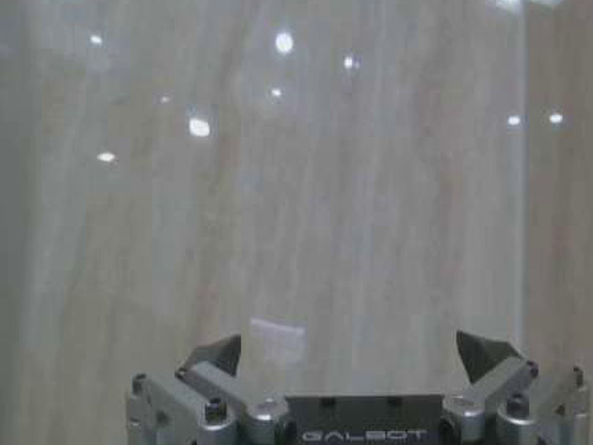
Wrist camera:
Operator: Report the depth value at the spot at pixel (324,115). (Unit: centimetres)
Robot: 38.8 cm
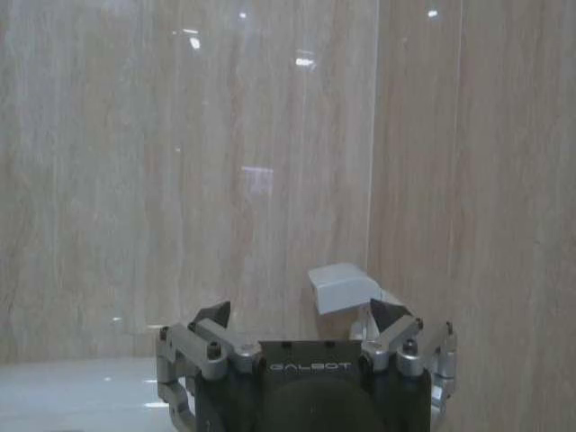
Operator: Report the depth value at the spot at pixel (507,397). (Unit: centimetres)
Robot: 28.3 cm
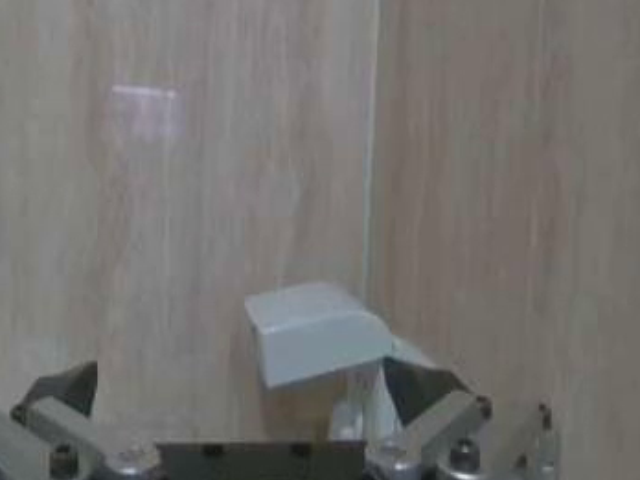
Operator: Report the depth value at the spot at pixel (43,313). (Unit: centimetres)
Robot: 53.6 cm
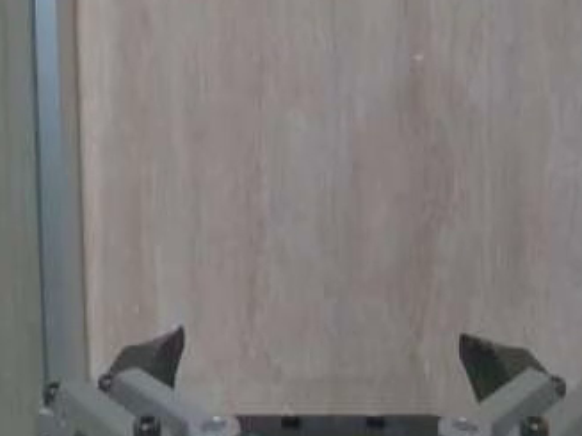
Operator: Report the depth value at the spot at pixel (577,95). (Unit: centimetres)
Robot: 58.4 cm
